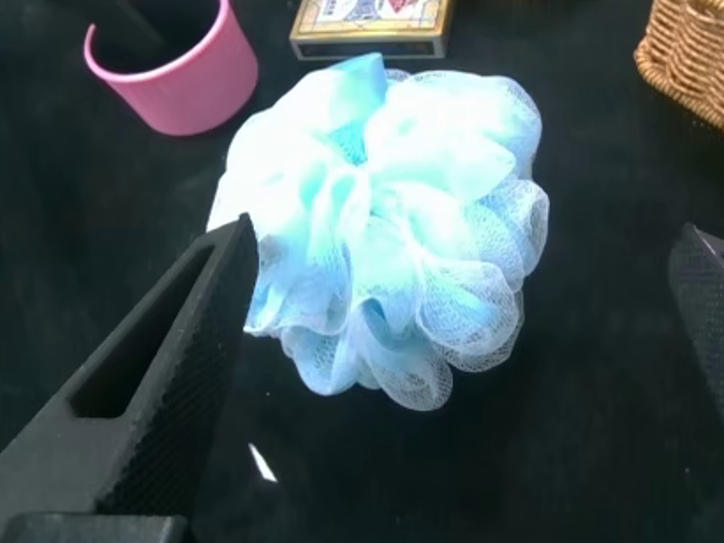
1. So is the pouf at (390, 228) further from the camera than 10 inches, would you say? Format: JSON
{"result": false}
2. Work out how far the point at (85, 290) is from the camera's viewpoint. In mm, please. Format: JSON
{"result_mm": 334}
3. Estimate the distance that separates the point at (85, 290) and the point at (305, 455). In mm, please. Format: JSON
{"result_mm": 165}
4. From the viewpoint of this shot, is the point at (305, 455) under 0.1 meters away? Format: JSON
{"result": false}
